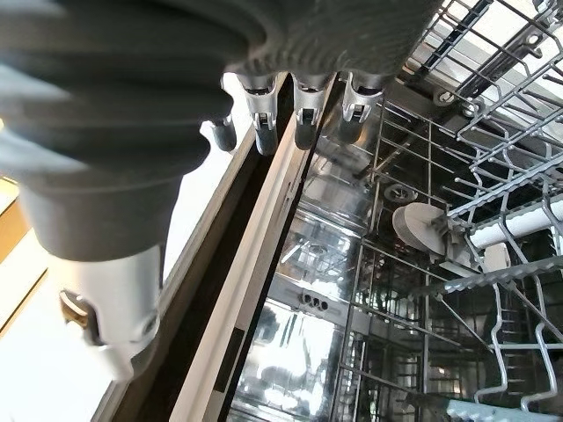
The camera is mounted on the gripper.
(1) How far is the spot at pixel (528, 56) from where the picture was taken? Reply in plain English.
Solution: Roughly 32 cm from the viewpoint.
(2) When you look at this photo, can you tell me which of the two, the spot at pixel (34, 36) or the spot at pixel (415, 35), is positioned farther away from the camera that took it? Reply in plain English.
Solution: That's the spot at pixel (415, 35).
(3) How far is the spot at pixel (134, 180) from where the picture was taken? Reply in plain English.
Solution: I'd say 5 cm.
